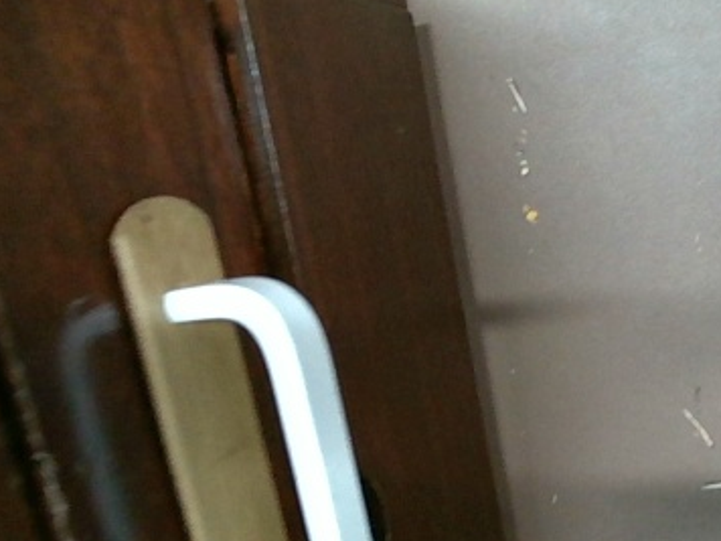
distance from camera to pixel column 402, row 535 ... 25 cm
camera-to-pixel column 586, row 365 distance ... 30 cm
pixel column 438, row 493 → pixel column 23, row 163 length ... 18 cm
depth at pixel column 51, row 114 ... 16 cm
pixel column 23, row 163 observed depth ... 16 cm
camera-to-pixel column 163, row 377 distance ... 17 cm
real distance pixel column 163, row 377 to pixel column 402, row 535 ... 12 cm
